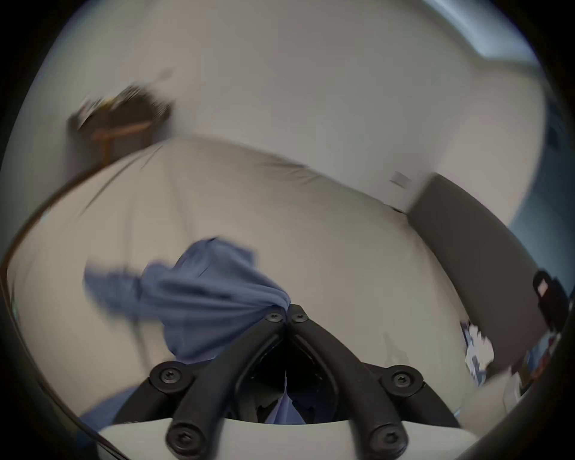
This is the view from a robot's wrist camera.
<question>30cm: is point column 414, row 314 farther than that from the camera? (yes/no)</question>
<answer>yes</answer>
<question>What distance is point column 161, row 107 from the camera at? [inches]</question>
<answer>Estimated at 34.4in.</answer>
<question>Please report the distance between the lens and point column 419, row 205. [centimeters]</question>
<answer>About 113.8cm from the camera.</answer>
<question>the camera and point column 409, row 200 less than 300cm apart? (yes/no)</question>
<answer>yes</answer>
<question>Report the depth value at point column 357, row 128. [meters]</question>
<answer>I'd say 1.006m.</answer>
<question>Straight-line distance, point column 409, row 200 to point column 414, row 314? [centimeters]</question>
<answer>That's roughly 120.7cm.</answer>
